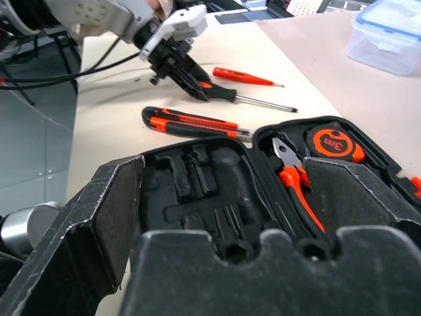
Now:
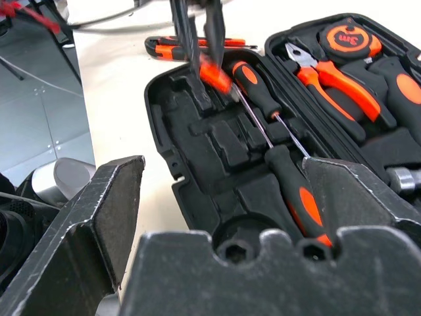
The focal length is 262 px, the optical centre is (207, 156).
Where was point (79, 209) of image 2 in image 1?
on the gripper
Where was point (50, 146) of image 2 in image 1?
[42, 174]
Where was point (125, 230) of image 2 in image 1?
on the gripper
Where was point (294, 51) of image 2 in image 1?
[280, 147]
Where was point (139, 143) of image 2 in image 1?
hidden
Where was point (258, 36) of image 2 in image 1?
[250, 122]
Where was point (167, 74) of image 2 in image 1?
[153, 153]
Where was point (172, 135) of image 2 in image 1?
[144, 218]
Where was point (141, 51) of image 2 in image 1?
[136, 119]
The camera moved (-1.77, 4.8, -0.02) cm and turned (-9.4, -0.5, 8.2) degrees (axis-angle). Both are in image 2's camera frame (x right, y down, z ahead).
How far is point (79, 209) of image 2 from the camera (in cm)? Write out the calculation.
In image 1: it moves with the camera, so can't triangulate
Estimated depth ≈ 6.0 cm
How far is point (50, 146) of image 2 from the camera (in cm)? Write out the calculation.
In image 1: (42, 174)
Lens distortion: small
Corrected for the turn = (42, 174) rotated by (9.4, 0.5, -8.2) degrees = (47, 154)
Disparity in y = 154 - 146 = 8 px, too small to triangulate
Estimated depth ≈ 133.6 cm
